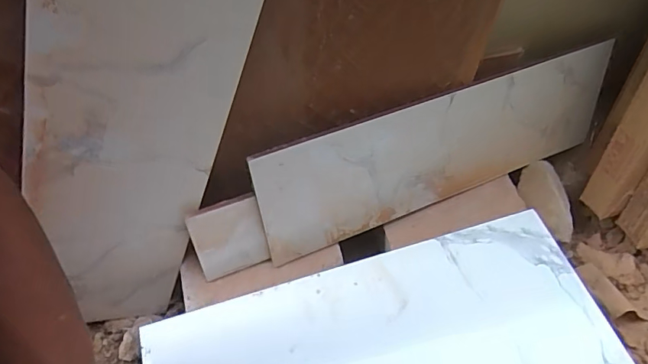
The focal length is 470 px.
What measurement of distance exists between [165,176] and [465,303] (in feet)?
1.143

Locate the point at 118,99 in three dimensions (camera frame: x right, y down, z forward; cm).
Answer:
(-16.5, -6.6, 37.8)

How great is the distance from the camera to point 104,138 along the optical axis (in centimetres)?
40.5

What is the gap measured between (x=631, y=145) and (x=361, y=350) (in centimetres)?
40.4

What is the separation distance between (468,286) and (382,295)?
0.099m

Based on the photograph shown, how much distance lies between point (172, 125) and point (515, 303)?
1.340 feet

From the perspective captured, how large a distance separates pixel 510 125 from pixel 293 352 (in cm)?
38.3

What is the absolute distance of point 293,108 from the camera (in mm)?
488

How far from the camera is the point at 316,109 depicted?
50.1 centimetres

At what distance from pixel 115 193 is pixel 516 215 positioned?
0.462 meters

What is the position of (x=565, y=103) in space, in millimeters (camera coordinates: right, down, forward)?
(320, -104, 625)

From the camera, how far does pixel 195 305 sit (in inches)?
21.48

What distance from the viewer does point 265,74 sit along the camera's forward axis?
447 millimetres

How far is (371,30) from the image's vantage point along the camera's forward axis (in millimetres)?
446

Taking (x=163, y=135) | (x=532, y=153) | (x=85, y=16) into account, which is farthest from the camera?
(x=532, y=153)

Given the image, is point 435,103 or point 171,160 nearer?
point 171,160

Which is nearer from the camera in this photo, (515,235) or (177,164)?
(177,164)

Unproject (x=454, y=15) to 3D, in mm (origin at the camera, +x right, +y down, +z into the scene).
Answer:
(128, -163, 463)

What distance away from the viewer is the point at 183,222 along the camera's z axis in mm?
506

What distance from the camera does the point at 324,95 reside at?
48.9 centimetres

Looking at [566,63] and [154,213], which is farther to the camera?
[566,63]

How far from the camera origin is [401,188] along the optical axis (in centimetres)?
58.7

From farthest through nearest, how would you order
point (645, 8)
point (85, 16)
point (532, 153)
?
1. point (532, 153)
2. point (645, 8)
3. point (85, 16)
